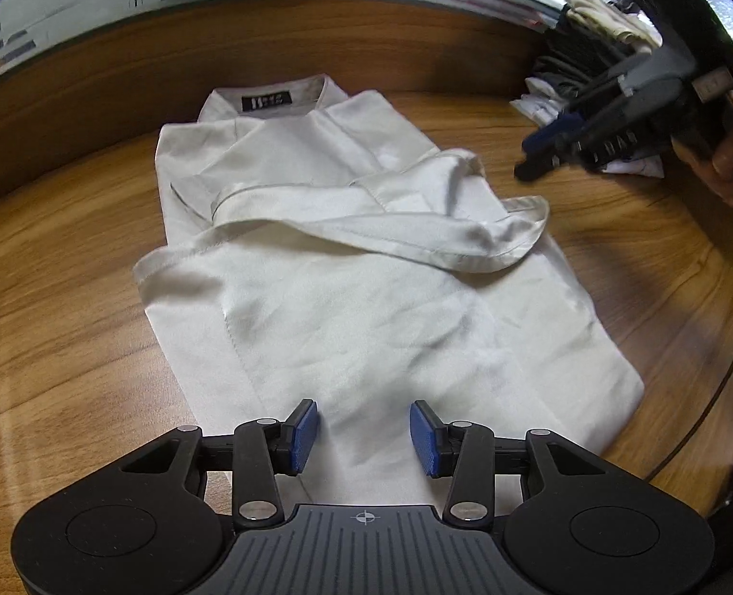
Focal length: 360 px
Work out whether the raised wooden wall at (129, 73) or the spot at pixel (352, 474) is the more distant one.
the raised wooden wall at (129, 73)
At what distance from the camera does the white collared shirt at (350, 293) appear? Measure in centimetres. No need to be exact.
18 cm
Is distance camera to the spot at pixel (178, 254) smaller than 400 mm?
yes
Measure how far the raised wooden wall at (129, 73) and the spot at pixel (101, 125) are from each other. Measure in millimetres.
60 mm
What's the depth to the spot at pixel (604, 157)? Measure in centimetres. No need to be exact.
17 cm
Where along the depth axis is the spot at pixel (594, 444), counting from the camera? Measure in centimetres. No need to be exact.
16 cm
